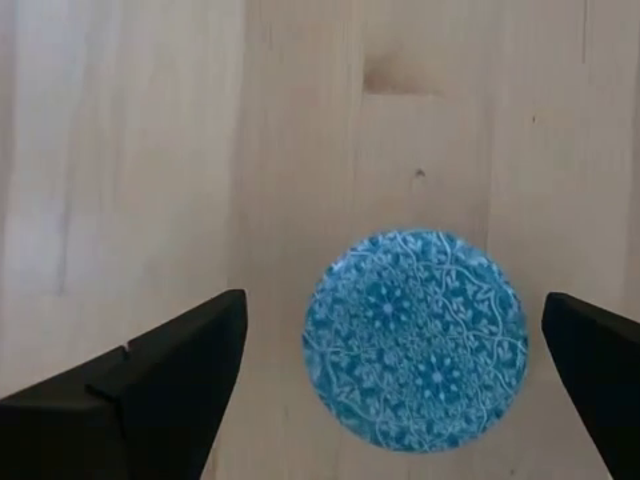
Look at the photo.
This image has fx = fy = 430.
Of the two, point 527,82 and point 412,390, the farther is point 527,82.
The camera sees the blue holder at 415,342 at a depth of 4.5 in.
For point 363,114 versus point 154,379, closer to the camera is point 154,379.
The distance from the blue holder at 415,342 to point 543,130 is 3.5 in.
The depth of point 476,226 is 5.8 in.
